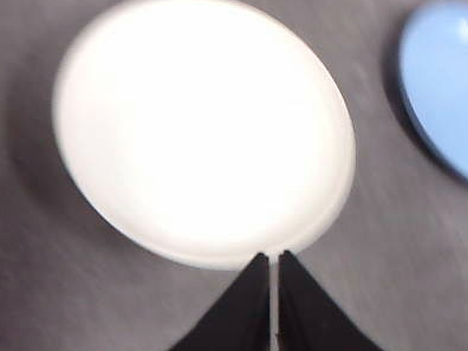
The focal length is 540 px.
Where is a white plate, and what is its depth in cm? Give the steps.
Location: (203, 127)
Edges: (63, 59), (344, 200)
Apparent span = sqrt((344 - 63)^2 + (200 - 59)^2) = 314 px
Actual span ≈ 20.8 cm
Distance from the camera = focal length * actual span / apparent span = 540 * 20.8 / 314 = 35.8 cm
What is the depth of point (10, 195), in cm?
31.1
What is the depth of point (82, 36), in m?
0.374
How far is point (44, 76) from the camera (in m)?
0.351
